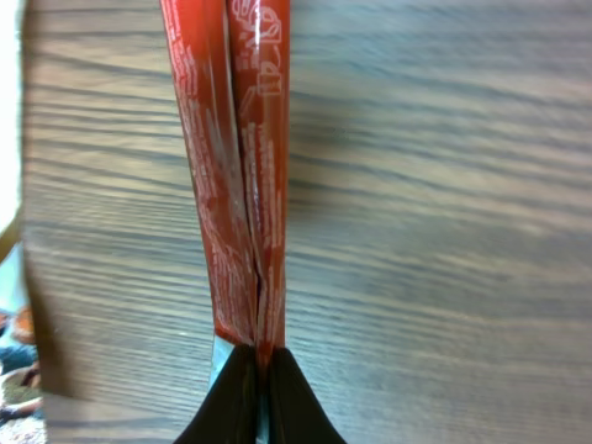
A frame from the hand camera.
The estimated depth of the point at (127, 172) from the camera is 155 millimeters.
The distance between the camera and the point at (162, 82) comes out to 146 millimeters.
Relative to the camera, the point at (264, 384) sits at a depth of 82 millimeters.
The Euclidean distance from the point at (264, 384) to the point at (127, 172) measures 109 millimeters.
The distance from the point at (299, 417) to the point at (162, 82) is 129 millimeters.
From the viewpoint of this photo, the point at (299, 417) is 62 millimeters away.
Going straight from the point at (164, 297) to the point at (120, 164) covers 59 millimeters.
